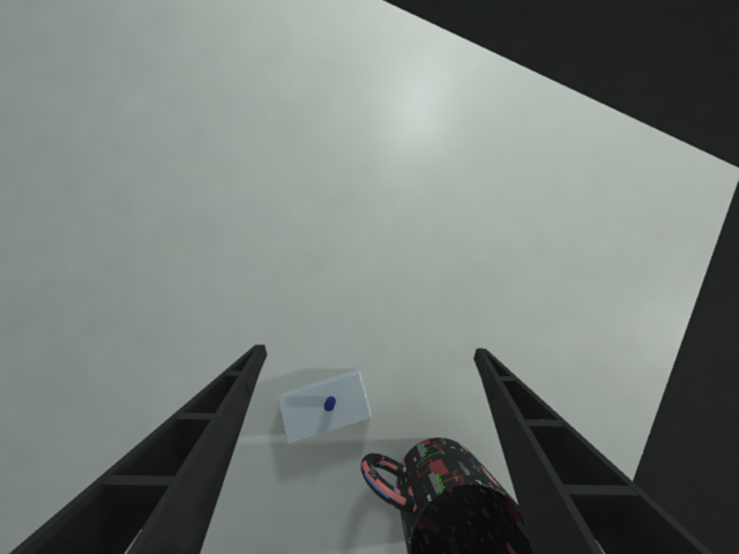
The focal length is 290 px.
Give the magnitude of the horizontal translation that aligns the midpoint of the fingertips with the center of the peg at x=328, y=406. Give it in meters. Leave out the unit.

0.060

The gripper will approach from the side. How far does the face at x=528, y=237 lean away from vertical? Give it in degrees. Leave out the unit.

90

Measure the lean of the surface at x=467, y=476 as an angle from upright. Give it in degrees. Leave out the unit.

0

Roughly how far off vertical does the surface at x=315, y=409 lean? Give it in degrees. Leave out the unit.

90

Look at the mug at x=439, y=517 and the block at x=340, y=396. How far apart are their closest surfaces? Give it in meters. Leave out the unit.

0.024

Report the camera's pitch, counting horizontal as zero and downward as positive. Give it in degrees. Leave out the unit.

80

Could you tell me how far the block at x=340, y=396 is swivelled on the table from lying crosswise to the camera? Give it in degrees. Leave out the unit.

16

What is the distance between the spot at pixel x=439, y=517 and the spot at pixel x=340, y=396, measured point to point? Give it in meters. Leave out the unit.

0.132

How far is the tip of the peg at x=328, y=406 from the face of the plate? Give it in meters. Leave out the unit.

0.015

